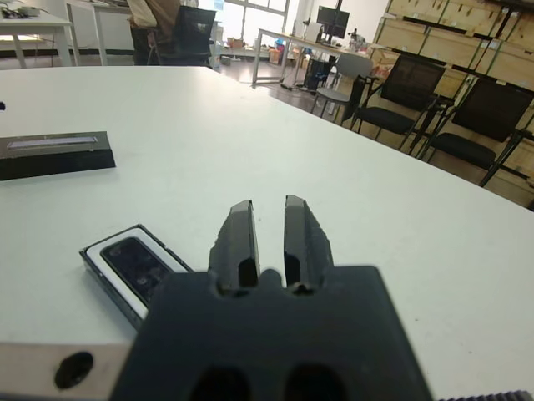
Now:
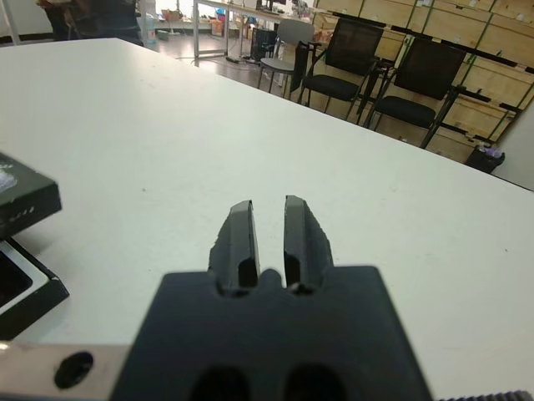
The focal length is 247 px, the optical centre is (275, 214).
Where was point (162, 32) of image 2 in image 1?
[225, 57]
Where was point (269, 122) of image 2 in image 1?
[354, 159]
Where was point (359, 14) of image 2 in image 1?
[419, 52]
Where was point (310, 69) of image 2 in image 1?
[365, 101]
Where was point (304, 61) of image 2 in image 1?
[359, 93]
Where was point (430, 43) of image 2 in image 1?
[495, 85]
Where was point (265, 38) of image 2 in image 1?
[320, 69]
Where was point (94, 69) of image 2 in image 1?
[194, 96]
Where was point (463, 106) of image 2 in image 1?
[526, 150]
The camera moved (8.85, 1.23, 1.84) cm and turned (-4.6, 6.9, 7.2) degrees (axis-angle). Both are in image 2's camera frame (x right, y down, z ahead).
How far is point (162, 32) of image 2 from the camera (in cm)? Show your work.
In image 1: (225, 57)
Lens distortion: small
Without the rotation = (225, 57) rotated by (4.6, -6.9, -7.2) degrees = (166, 31)
Parallax in x = 166 - 162 = 4 px, too small to triangulate
Depth: about 363.3 cm
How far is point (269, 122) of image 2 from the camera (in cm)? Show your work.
In image 1: (354, 159)
Lens distortion: small
Without the rotation = (354, 159) rotated by (4.6, -6.9, -7.2) degrees = (315, 132)
Parallax in x = 315 - 269 = 46 px
Pixels from centre = 315 - 275 = 40 px
Depth = (focal length * move right - pixels from centre * move ahead) / parallax = (247 * 8.85 - 40 * 1.84) / 46 = (2185.95 - 73.6) / 46 = 2112.35 / 46 = 45.9 cm
